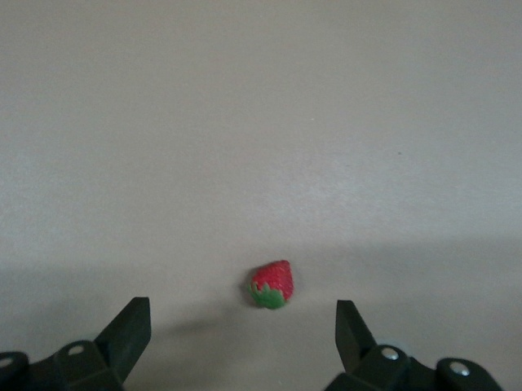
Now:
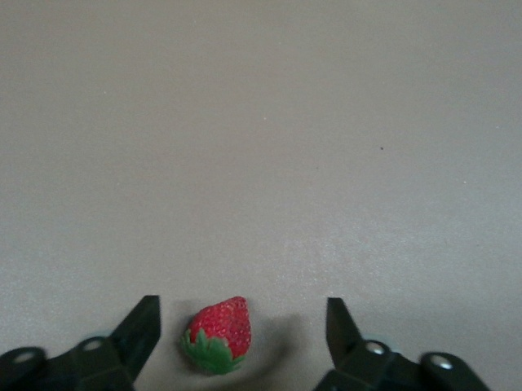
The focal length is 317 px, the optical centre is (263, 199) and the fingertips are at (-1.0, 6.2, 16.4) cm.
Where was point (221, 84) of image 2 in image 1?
[279, 83]
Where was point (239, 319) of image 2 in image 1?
[288, 276]
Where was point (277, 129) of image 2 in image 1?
[321, 130]
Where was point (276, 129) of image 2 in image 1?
[320, 129]
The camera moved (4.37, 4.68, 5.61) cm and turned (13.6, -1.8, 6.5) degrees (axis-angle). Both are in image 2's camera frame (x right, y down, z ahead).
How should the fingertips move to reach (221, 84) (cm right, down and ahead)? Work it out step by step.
In image 1: (279, 83)
Lens distortion: small
Without the rotation = (279, 83) rotated by (-13.6, 1.8, -6.5) degrees = (279, 161)
Parallax in y = 161 - 84 = 77 px
Pixels from centre = 161 - 199 = -38 px
Depth = (focal length * move down - pixels from centre * move ahead) / parallax = (317 * 4.68 - (-38) * 5.61) / 77 = (1483.56 - (-213.18)) / 77 = 1696.74 / 77 = 22.0 cm
Right of the camera = (x - centre x) * depth / focal length = (221 - 263) * 22.0 / 317 = -2.9 cm
Down from the camera = (y - centre y) * depth / focal length = (84 - 199) * 22.0 / 317 = -8.0 cm
From the fingertips = (right, down, depth) - fingertips = (-2.9, -8.0, 22.0) - (-1.0, 6.2, 16.4) = (-1.9, -14.2, 5.6) cm
Between the fingers? no
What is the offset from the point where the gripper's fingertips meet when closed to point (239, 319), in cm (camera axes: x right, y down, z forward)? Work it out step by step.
In image 1: (288, 276)
Lens distortion: small
Without the rotation = (288, 276) rotated by (-13.6, 1.8, -6.5) degrees = (315, 358)
Parallax in x = 315 - 239 = 76 px
Pixels from centre = 315 - 263 = 52 px
Depth = (focal length * move right - pixels from centre * move ahead) / parallax = (317 * 4.37 - 52 * 5.61) / 76 = (1385.29 - 291.72) / 76 = 1093.57 / 76 = 14.4 cm
Right of the camera = (x - centre x) * depth / focal length = (239 - 263) * 14.4 / 317 = -1.1 cm
Down from the camera = (y - centre y) * depth / focal length = (319 - 199) * 14.4 / 317 = 5.5 cm
From the fingertips = (right, down, depth) - fingertips = (-1.1, 5.5, 14.4) - (-1.0, 6.2, 16.4) = (-0.1, -0.7, -2.0) cm
Between the fingers? yes
